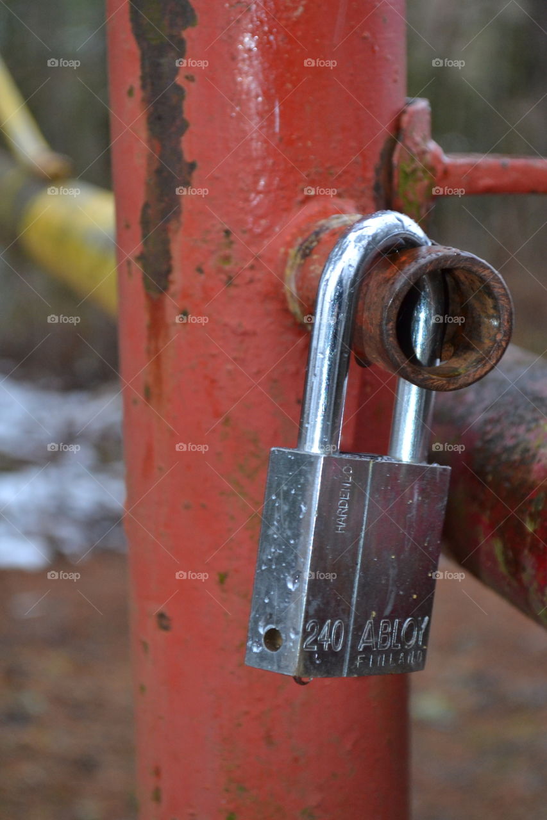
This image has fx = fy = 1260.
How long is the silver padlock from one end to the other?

11.8 centimeters

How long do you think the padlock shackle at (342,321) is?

6.4 centimeters

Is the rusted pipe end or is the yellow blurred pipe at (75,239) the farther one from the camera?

the yellow blurred pipe

